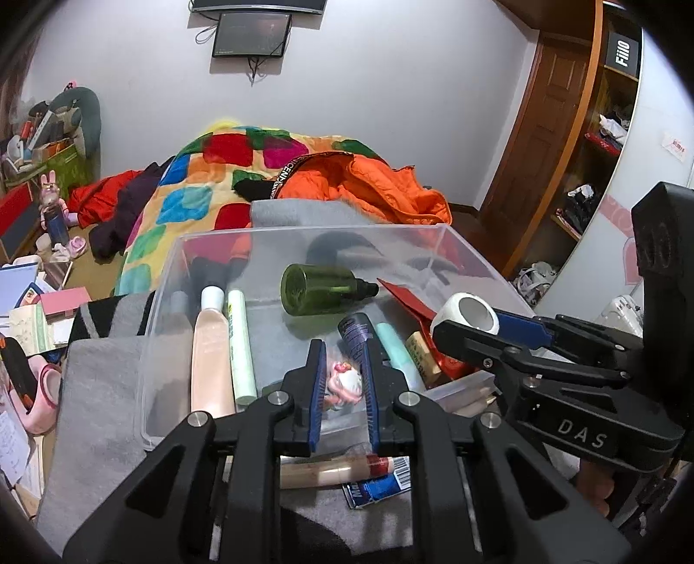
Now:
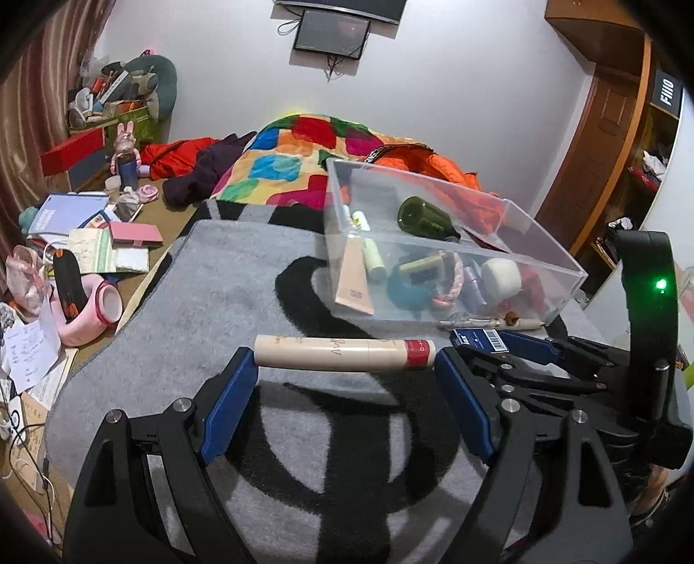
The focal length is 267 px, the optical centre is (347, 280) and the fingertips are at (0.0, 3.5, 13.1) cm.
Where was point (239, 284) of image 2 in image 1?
[110, 435]
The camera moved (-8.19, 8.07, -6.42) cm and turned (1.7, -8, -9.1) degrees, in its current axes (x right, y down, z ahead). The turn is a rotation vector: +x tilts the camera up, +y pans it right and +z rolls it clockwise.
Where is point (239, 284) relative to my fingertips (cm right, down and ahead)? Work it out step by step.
Match in image 1: (110, 435)
Lens distortion: too large to triangulate
Depth by eye: about 19.0 cm
Right of the camera: about -8.1 cm
Down from the camera: about 0.3 cm
From the fingertips = (right, down, depth) - fingertips = (-8.1, 0.3, 19.0) - (0.0, 3.5, 13.1) = (-8.1, -3.2, 5.9) cm
Between the fingers? no
